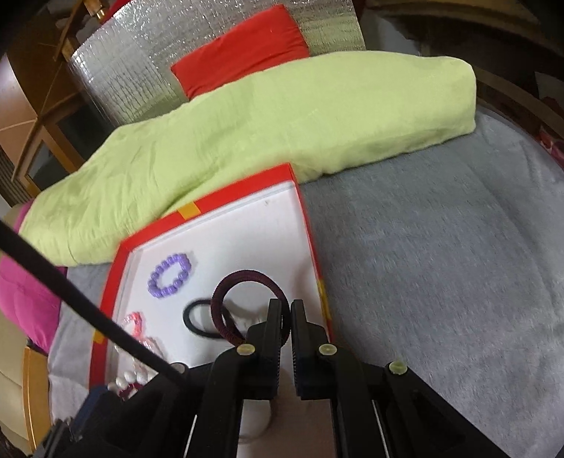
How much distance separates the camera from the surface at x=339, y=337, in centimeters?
about 13.3 cm
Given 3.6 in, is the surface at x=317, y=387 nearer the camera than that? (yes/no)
yes
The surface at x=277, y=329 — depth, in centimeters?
about 9.0 cm
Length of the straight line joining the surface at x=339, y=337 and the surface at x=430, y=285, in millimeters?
about 75 mm
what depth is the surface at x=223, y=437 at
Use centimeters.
about 3.7 cm
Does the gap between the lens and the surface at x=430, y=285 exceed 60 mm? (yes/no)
yes
